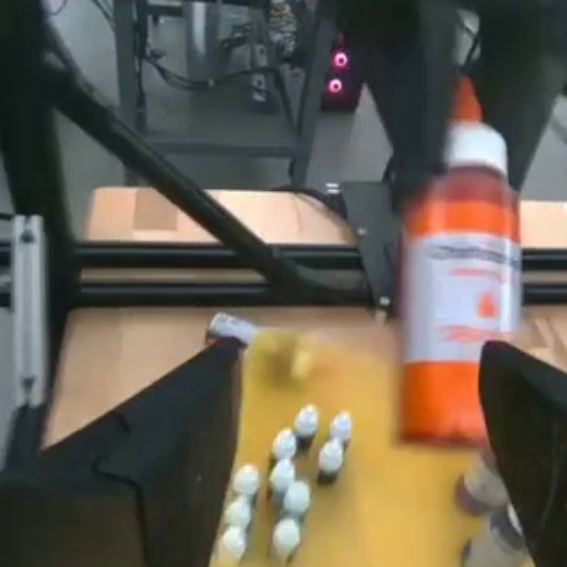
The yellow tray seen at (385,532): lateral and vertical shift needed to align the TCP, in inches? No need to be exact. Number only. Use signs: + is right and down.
[2, 11]
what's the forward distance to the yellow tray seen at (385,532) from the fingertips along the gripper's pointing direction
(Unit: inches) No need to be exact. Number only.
9
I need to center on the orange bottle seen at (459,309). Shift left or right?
right
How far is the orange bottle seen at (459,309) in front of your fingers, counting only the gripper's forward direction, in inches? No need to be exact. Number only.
2
